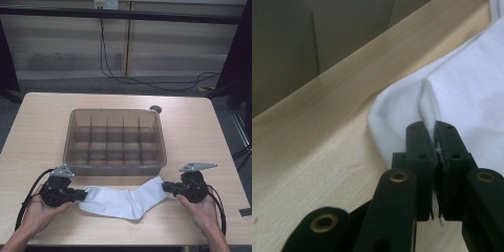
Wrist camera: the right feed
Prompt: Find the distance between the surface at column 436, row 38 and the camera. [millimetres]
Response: 171 millimetres

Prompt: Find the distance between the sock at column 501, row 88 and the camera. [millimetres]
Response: 158 millimetres

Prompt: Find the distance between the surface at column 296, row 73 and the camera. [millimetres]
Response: 123 millimetres

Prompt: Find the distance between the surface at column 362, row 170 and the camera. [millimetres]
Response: 125 millimetres

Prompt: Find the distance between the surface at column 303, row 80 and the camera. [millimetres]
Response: 134 millimetres

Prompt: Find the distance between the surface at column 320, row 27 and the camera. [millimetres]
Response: 108 millimetres

